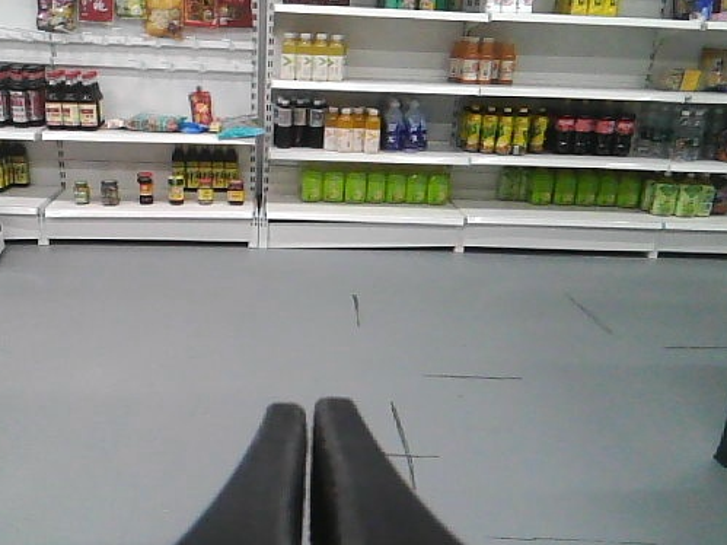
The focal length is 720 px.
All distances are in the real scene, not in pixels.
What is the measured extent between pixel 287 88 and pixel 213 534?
119.12 inches

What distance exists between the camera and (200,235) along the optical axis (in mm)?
3054

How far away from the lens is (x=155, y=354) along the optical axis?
6.917 ft

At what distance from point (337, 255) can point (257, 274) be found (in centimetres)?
42.0

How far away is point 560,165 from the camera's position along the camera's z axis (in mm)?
3257

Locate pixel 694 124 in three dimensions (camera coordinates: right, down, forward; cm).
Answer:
(144.8, -65.2, 331.8)

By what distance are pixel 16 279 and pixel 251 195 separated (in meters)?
1.130

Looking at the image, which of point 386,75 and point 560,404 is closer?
point 560,404

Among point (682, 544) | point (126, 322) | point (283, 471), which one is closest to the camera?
point (283, 471)

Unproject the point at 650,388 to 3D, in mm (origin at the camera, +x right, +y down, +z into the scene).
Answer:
(824, 335, 2168)

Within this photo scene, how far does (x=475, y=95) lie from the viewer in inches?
130.84

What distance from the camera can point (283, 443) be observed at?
3.88 inches

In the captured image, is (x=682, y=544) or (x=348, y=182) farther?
(x=348, y=182)

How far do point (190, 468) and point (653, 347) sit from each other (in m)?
1.582

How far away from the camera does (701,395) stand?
2.152m

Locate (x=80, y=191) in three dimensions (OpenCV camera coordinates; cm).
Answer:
(-121.6, -34.8, 303.6)

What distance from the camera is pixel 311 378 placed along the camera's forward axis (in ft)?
6.721

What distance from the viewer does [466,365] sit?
2210 millimetres

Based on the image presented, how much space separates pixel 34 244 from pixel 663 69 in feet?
9.600

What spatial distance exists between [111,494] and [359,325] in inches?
42.94

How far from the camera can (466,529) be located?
1513mm

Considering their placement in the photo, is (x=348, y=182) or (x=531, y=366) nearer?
(x=531, y=366)

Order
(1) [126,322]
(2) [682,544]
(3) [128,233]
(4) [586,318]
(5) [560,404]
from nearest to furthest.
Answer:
(2) [682,544]
(5) [560,404]
(1) [126,322]
(4) [586,318]
(3) [128,233]
